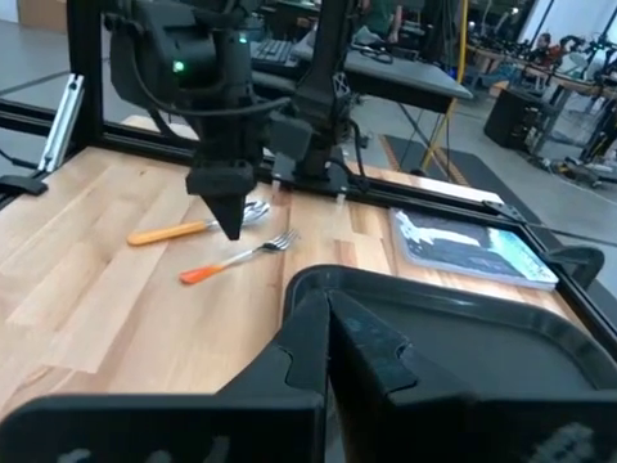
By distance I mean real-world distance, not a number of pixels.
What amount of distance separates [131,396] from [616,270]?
3203 mm

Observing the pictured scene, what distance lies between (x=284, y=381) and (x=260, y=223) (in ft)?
1.69

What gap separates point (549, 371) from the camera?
45.3cm

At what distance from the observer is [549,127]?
4.29 metres

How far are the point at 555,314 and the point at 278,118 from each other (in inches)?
15.74

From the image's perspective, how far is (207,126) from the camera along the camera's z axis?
1.231ft

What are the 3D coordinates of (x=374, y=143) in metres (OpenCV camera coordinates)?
(0.550, -0.739, 3.528)

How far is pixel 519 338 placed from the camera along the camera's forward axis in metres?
0.49

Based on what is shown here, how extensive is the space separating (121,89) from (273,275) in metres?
0.25

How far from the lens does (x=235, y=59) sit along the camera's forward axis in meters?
0.36

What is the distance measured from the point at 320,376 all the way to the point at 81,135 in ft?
2.29

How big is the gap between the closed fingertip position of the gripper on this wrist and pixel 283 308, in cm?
32.5

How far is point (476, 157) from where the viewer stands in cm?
395.4

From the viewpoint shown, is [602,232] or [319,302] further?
[602,232]

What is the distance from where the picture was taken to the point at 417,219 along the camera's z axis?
0.68 metres

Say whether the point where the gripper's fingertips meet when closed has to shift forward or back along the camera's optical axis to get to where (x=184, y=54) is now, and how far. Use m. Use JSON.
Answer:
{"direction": "forward", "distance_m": 0.210}

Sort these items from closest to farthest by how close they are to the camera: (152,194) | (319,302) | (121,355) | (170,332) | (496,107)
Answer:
(319,302)
(121,355)
(170,332)
(152,194)
(496,107)

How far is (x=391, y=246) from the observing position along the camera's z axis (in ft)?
1.97

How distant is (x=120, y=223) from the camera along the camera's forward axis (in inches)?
19.58

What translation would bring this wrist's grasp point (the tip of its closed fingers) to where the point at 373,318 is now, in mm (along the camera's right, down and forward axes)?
(8, -1, -22)

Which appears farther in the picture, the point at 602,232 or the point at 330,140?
the point at 602,232

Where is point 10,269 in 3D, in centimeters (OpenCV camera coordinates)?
(-29.4, 3.7, 39.3)

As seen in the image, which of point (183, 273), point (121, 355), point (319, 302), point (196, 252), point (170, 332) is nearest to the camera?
point (319, 302)

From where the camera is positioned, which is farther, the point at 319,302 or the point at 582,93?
the point at 582,93

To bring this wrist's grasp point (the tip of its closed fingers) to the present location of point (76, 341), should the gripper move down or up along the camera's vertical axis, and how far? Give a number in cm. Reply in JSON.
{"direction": "down", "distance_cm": 7.5}

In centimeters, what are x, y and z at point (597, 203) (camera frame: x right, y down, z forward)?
(243.8, -23.3, 360.1)

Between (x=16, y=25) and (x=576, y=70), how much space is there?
5.87 m
